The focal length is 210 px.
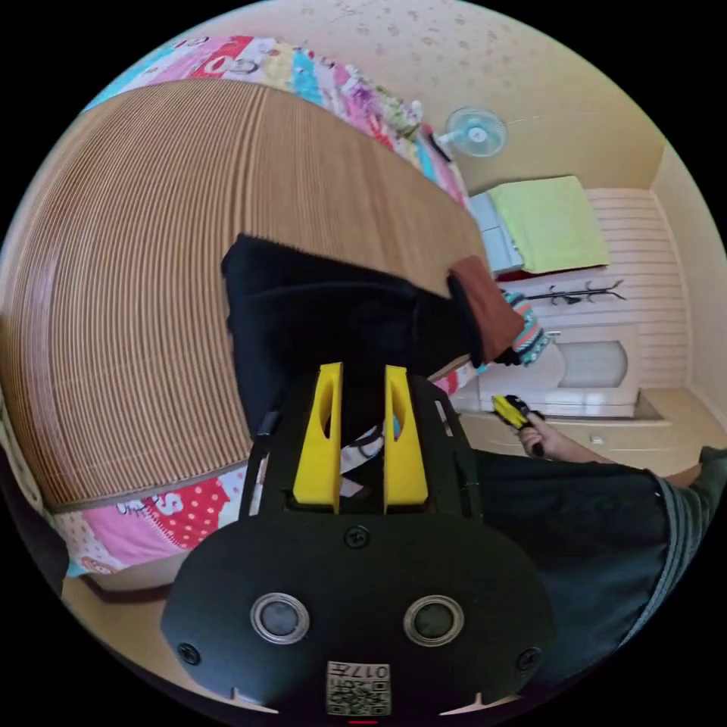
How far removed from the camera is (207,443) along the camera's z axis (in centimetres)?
18.9

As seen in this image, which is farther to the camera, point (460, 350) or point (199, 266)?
point (460, 350)

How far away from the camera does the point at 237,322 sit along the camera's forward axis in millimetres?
208

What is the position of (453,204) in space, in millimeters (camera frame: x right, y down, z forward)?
(404, -758, 756)

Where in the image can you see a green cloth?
(552, 223)

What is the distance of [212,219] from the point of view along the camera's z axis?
187mm

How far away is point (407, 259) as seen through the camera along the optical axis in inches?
18.56

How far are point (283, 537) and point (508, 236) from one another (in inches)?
84.10

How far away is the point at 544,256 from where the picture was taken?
1.236 meters

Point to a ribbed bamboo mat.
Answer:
(151,228)

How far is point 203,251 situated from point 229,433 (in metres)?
0.215

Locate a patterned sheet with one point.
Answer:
(151, 516)

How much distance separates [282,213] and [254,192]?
0.186ft

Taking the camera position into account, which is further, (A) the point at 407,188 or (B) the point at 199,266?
(A) the point at 407,188

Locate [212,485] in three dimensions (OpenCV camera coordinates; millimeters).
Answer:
(-172, 129, 184)

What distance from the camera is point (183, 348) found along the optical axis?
0.178 meters

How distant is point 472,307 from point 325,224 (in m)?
0.528

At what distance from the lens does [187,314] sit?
0.180m

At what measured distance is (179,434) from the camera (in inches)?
6.64

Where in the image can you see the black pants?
(318, 318)

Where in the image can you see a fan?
[475, 132]

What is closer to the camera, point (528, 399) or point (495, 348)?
point (495, 348)
